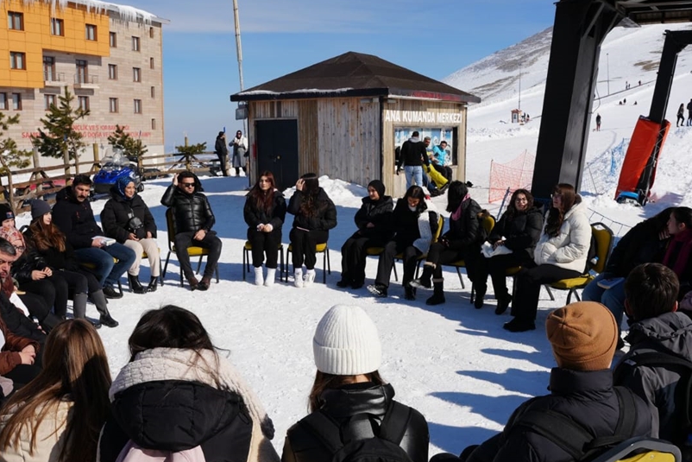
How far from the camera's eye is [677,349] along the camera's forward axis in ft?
11.3

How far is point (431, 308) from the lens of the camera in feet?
25.4

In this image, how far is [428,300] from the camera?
799cm

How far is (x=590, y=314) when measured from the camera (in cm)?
253

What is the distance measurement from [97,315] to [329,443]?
5.51 metres

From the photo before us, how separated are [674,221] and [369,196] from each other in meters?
3.79

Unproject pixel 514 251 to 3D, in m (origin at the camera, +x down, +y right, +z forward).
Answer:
(0.22, 1.77, 7.43)

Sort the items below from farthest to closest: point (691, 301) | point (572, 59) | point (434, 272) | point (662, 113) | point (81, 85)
point (81, 85) → point (662, 113) → point (572, 59) → point (434, 272) → point (691, 301)

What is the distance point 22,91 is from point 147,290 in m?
40.4

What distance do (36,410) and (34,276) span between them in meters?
4.15

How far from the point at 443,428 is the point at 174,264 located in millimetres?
6048

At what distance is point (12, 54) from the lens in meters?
42.5

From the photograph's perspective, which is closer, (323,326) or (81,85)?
(323,326)

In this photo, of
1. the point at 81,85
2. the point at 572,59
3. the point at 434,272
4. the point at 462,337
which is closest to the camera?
the point at 462,337

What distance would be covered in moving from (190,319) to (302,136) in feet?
49.4

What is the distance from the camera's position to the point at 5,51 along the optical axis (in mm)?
41748

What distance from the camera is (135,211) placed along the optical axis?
8.11 metres

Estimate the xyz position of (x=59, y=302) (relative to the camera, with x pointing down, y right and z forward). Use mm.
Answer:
(655, -2608, 6472)

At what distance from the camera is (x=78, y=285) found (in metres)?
6.72

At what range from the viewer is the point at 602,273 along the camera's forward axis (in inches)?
258

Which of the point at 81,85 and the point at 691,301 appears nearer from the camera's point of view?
the point at 691,301

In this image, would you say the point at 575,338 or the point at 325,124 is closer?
the point at 575,338

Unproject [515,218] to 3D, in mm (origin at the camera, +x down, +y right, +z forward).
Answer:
(-133, 1777, 7450)
